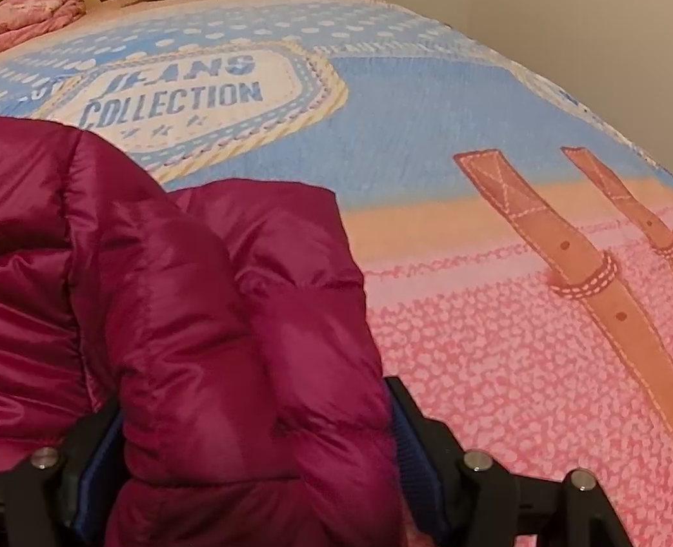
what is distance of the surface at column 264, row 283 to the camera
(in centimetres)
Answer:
10.4
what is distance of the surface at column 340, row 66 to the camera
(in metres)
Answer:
0.383
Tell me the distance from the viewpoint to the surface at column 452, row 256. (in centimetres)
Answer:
19.0
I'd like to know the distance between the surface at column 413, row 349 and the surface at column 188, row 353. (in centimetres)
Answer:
9.6
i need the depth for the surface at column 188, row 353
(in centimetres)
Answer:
7.6
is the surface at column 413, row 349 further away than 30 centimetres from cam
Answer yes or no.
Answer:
No.
